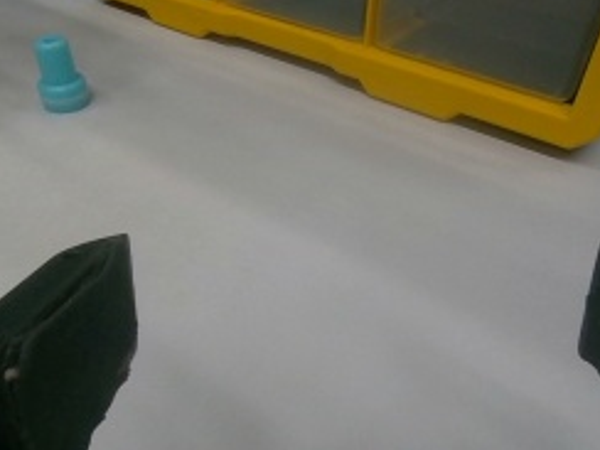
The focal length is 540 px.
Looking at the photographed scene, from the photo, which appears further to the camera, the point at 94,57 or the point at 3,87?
the point at 94,57

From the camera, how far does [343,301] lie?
19.7 cm

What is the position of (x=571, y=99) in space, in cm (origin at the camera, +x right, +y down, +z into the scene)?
(13.2, -6.1, 25.8)

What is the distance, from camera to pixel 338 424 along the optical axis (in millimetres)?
160

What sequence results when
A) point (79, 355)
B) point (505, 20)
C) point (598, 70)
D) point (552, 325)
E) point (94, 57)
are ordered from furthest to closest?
point (94, 57)
point (505, 20)
point (598, 70)
point (552, 325)
point (79, 355)

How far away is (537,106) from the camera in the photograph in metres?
0.263

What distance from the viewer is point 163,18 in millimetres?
397

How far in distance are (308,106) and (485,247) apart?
138 millimetres

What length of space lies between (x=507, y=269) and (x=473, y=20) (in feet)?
0.440

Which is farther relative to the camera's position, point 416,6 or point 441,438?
point 416,6

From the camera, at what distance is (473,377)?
173mm

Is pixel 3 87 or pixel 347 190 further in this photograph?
pixel 3 87

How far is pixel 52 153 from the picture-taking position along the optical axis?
0.269 meters

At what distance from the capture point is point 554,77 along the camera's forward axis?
0.259 metres

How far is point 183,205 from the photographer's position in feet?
0.788

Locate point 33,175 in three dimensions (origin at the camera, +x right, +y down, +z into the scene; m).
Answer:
(-0.126, -0.023, 0.254)

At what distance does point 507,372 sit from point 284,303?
0.080 m

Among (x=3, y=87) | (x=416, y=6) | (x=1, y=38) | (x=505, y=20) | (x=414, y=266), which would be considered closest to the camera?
(x=414, y=266)

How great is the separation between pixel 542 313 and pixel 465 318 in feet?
0.096

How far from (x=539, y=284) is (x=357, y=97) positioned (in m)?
0.162

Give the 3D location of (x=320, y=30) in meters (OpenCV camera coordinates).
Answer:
(0.013, -0.119, 0.330)

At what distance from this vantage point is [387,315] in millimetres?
192

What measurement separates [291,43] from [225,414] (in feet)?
0.819
